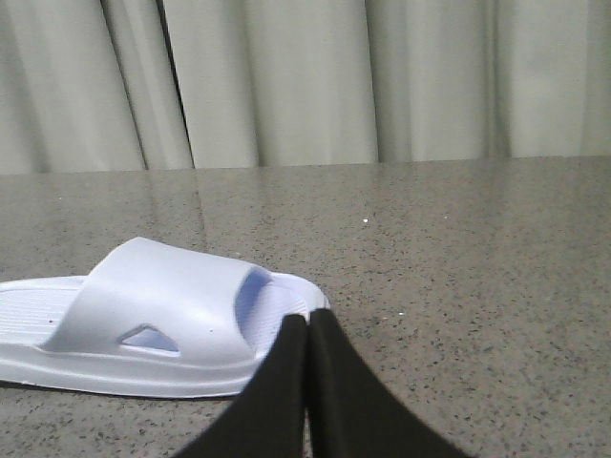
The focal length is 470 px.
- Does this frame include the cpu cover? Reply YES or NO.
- NO
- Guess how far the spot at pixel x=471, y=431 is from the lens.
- Approximately 20.7 centimetres.
